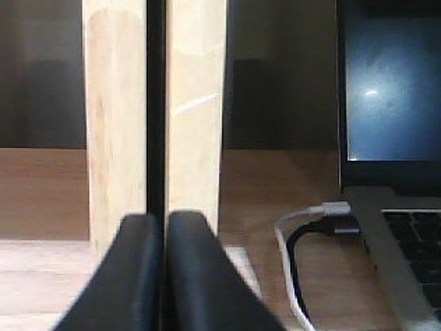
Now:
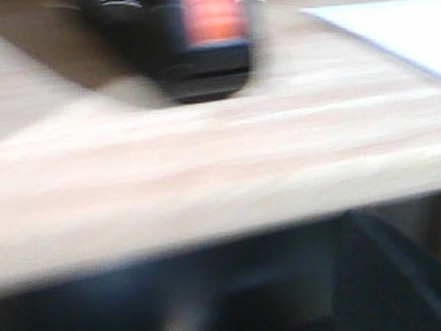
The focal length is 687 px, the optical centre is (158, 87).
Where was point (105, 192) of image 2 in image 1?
out of view
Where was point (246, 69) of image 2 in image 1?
out of view
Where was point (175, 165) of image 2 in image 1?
out of view
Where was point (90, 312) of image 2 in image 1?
[436, 70]
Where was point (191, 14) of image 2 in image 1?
out of view
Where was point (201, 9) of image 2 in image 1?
out of view
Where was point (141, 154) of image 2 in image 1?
out of view
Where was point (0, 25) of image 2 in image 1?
out of view
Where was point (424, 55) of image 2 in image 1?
out of view
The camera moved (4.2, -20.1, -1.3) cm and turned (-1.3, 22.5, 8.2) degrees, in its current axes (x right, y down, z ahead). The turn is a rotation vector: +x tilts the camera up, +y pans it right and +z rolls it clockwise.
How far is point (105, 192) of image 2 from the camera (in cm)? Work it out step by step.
In image 1: out of view, so can't triangulate
Estimated depth ≈ 21.5 cm
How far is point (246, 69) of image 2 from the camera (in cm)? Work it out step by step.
In image 1: out of view, so can't triangulate
Estimated depth ≈ 25.6 cm
